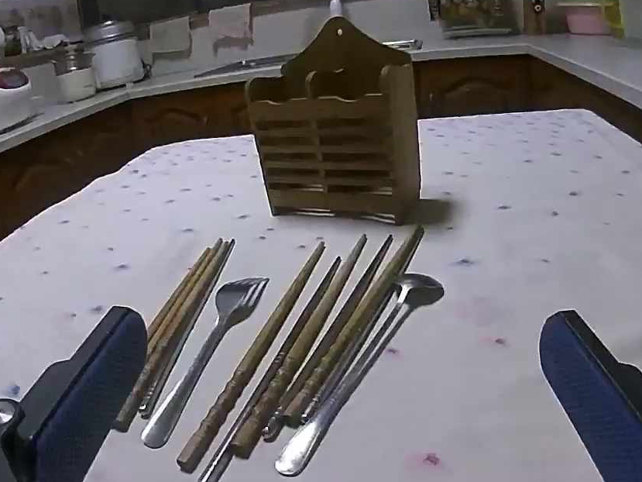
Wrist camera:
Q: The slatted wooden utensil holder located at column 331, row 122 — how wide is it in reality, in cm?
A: The estimated width of the slatted wooden utensil holder located at column 331, row 122 is 15.6 cm.
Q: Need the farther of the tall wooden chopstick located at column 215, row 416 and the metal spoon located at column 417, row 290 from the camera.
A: Comparing how far the tall wooden chopstick located at column 215, row 416 and the metal spoon located at column 417, row 290 are from the camera, the farther is the metal spoon.
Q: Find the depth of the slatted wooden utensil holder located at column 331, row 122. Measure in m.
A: The distance between the lens and the slatted wooden utensil holder located at column 331, row 122 is 0.417 m.
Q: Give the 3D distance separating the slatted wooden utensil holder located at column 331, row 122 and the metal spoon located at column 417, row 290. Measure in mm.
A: Taking depth into account, the slatted wooden utensil holder located at column 331, row 122 and the metal spoon located at column 417, row 290 are 172 mm apart.
